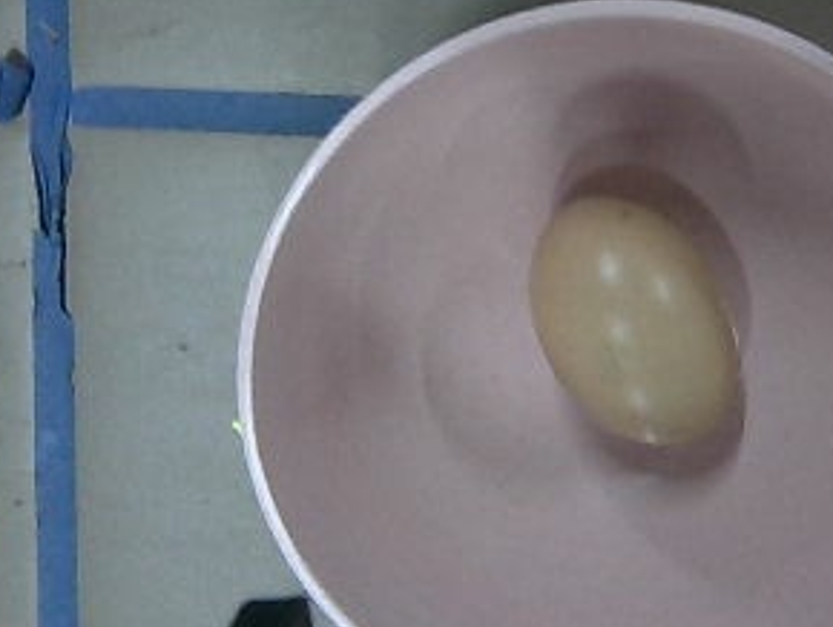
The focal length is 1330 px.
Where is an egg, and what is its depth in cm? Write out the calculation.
Location: (630, 314)
Opposite edges: (577, 200), (686, 441)
Size in the image = sqrt((686 - 577)**2 + (441 - 200)**2) = 265 px
True size ~ 5.7 cm
Distance from the camera = focal length * true size / size in the image = 1330 * 5.7 / 265 = 28.6 cm
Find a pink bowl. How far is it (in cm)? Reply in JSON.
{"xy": [573, 588], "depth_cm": 30.0}
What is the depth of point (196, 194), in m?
0.315
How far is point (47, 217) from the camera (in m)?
0.315
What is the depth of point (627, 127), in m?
0.301
